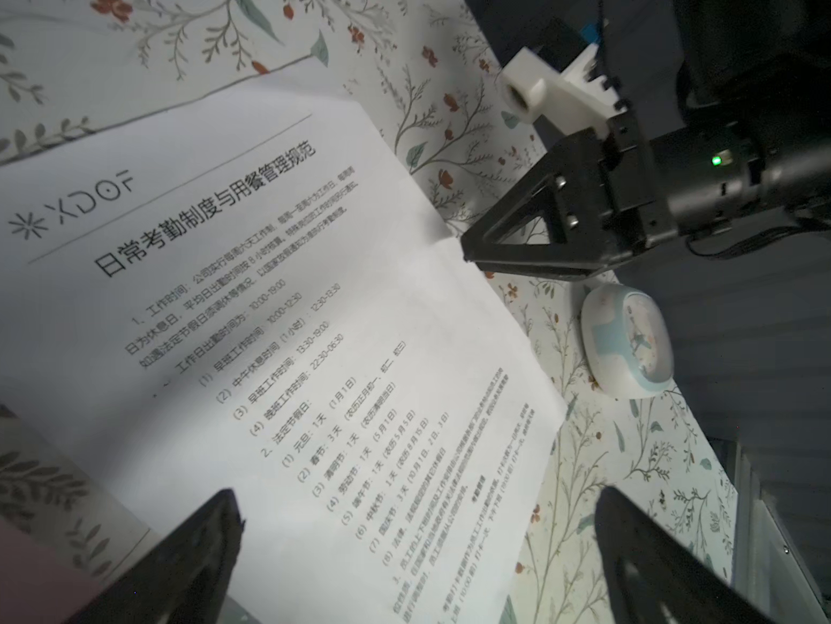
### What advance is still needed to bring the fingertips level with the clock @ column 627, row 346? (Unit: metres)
Estimated 0.19m.

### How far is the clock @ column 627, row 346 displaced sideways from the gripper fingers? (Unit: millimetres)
Something like 180mm right.

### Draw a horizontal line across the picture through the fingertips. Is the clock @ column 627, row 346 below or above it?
The clock @ column 627, row 346 appears above the fingertips in the picture.

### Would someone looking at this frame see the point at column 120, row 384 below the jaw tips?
No.

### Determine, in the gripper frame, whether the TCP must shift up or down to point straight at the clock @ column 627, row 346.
Go down.

